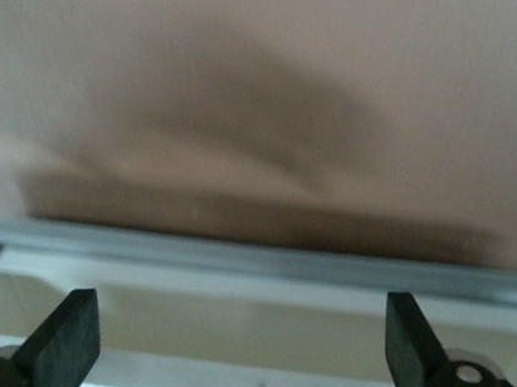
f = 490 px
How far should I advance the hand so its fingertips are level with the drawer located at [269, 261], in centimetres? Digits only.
5.5

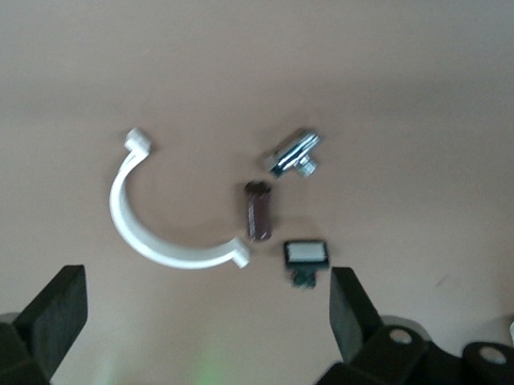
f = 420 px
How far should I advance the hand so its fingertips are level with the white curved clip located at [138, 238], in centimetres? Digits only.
29.6

